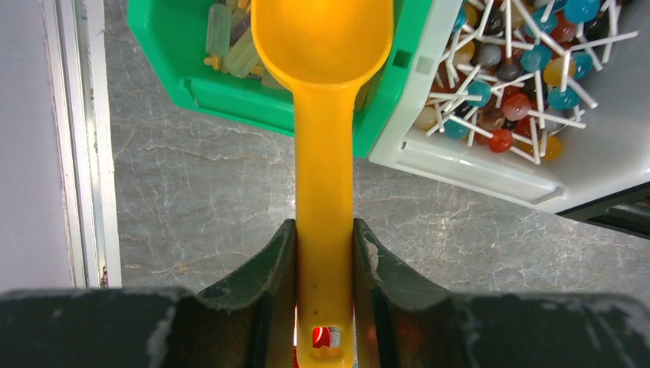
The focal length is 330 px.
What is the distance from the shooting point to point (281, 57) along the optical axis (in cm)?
13.2

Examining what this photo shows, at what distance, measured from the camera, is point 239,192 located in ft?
0.807

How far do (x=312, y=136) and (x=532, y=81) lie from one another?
0.469 feet

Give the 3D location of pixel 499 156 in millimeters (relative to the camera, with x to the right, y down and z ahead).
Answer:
(99, -16, 193)

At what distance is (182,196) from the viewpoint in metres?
0.250

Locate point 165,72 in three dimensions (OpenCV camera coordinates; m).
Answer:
(-0.084, -0.058, 0.169)

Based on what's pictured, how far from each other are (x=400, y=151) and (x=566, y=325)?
155 mm

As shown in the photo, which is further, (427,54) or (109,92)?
(109,92)

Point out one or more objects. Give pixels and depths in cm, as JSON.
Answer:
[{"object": "orange scoop", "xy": [325, 153], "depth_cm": 12.6}]

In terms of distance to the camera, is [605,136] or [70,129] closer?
[605,136]

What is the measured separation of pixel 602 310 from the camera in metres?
0.033

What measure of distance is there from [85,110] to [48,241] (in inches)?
5.27

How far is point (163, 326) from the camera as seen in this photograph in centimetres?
3.2

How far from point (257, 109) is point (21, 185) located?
0.231 meters

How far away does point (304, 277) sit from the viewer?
124 millimetres

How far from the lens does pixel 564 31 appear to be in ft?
0.580

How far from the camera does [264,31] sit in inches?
5.25

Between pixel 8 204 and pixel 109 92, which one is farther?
pixel 8 204
